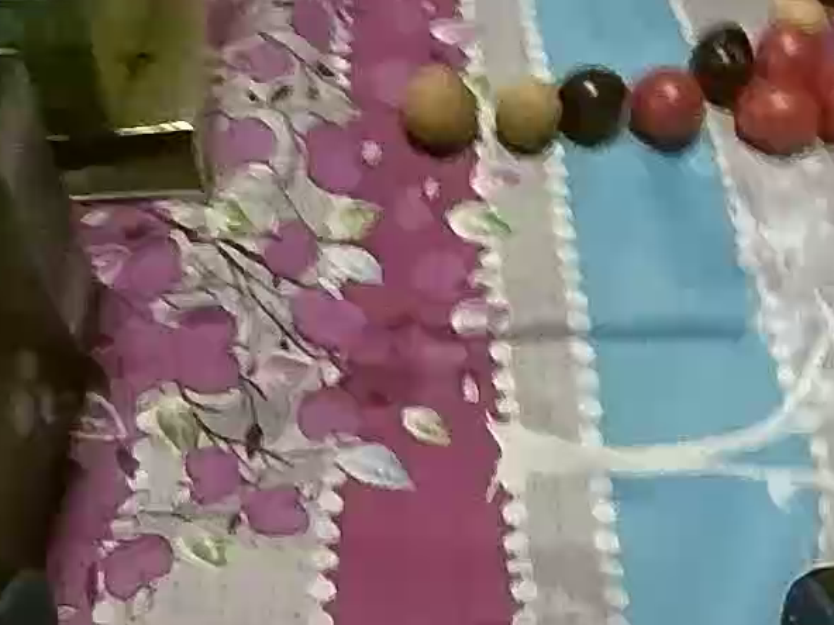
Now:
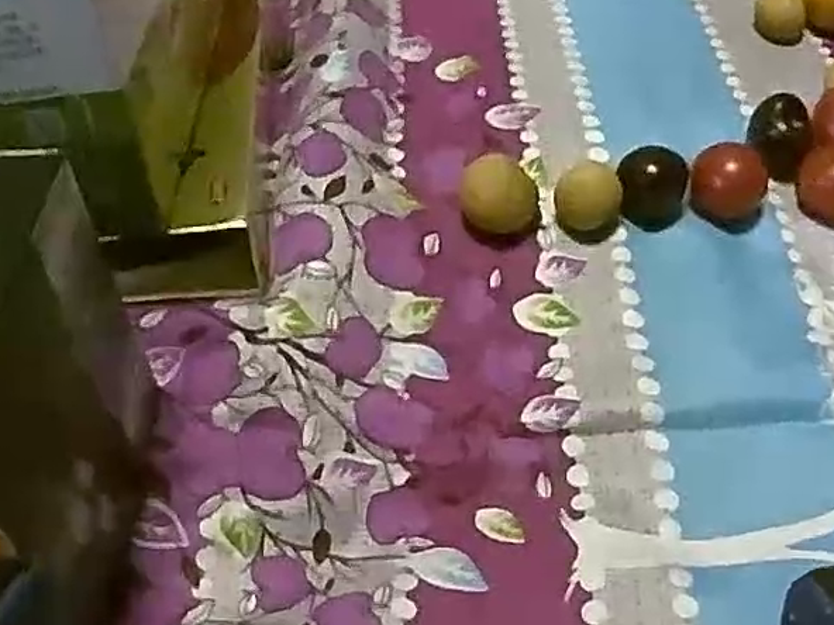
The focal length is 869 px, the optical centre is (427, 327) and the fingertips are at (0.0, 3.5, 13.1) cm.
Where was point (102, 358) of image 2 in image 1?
[48, 255]
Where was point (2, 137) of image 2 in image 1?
out of view
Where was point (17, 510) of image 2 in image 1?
out of view
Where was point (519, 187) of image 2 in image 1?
[460, 100]
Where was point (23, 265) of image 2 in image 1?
out of view
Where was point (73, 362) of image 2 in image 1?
[21, 259]
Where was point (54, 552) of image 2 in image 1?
out of view
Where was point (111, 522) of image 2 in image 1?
[52, 414]
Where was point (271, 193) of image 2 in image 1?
[217, 97]
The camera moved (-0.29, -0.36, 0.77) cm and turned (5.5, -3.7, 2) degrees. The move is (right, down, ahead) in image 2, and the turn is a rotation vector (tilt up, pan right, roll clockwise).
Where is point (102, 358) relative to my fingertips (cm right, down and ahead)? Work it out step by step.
Same point in image 1: (48, 255)
Lens distortion: too large to triangulate
Depth by eye ≈ 20.2 cm
Right of the camera ≈ -7.9 cm
Down from the camera ≈ 0.8 cm
From the fingertips = (right, down, depth) − fingertips = (-7.9, 0.8, 20.2) − (0.0, 3.5, 13.1) = (-7.9, -2.7, 7.1) cm
Between the fingers? no
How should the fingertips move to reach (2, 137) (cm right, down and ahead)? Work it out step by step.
Same point in image 1: out of view, so can't triangulate
Depth by eye ≈ 20.5 cm
Right of the camera ≈ -11.2 cm
Down from the camera ≈ -5.0 cm
From the fingertips = (right, down, depth) − fingertips = (-11.2, -5.0, 20.5) − (0.0, 3.5, 13.1) = (-11.2, -8.5, 7.4) cm
Between the fingers? no
